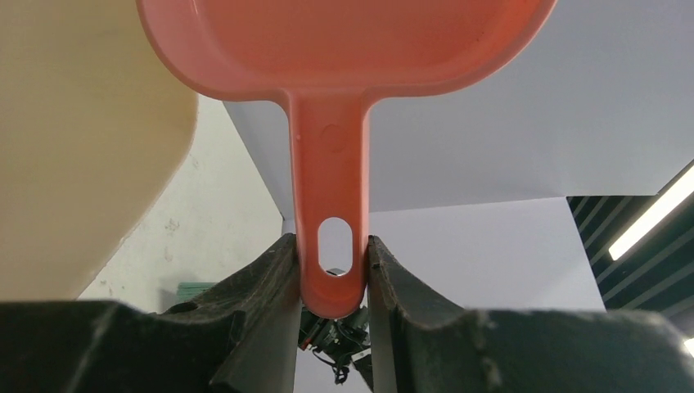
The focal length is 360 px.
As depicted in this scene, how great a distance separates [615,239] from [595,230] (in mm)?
253

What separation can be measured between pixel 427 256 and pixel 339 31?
40.25 inches

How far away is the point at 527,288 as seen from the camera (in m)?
0.983

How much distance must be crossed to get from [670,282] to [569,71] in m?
2.976

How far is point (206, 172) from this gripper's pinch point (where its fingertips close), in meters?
0.614

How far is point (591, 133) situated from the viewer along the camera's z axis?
0.910 metres

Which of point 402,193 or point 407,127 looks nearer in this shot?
point 407,127

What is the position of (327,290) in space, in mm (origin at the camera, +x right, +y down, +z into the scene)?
(-6, 32, 127)

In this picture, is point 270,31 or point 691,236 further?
point 691,236

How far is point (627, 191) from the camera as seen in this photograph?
1.103 m

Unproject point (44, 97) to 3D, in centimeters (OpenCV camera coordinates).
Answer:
(-12.4, -4.3, 14.5)

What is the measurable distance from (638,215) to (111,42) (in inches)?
150.38

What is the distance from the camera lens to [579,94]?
2.661ft

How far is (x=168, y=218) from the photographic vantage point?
1.835 feet

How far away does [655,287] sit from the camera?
2.856 metres

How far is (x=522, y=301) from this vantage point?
96.3 cm

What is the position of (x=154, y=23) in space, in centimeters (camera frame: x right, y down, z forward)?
(-6.2, -5.8, 11.5)

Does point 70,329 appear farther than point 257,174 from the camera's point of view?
No

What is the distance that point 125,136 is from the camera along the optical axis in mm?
145

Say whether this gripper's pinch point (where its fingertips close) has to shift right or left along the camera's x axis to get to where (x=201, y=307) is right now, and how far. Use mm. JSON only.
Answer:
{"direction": "left", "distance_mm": 24}

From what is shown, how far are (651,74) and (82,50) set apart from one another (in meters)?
1.023

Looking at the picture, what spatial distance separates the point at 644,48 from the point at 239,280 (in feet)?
3.148

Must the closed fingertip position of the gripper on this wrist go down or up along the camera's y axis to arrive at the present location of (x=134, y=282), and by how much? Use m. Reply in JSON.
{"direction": "down", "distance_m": 0.092}

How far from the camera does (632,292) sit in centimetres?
309.2

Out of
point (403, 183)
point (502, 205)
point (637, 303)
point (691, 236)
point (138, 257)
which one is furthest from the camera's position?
point (637, 303)

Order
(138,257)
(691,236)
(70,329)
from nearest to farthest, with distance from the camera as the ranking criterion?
(70,329), (138,257), (691,236)

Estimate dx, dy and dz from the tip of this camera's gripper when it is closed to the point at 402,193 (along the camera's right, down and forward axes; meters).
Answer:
(0.185, -0.040, 0.964)
